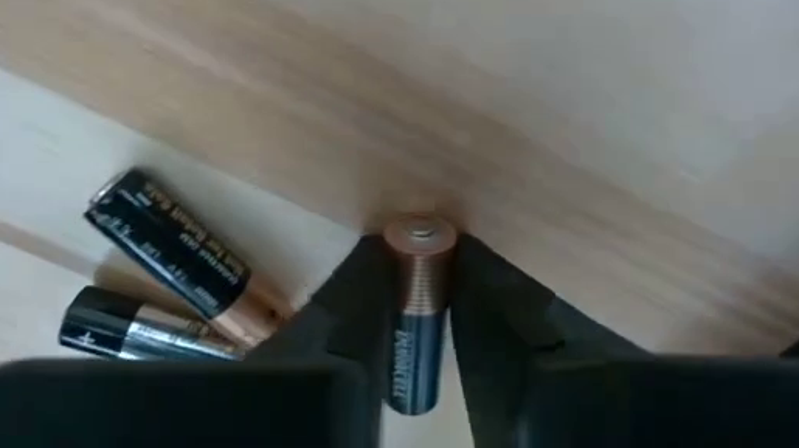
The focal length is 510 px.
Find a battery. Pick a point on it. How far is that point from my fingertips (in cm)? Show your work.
Where the fingertips would meet: at (412, 261), depth ≈ 10.9 cm
Battery: at (134, 213), depth ≈ 9.4 cm
Forward = object depth − fingertip depth = 9.4 − 10.9 = -1.5 cm
Right of the fingertips ≈ -5.3 cm
Down from the fingertips ≈ -1.1 cm
Total distance = √(forward² + right² + down²) = √((-1.5)² + (-5.3)² + (-1.1)²) = 5.6 cm
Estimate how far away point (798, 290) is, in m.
0.104
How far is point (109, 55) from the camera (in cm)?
8.2
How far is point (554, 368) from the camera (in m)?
0.056
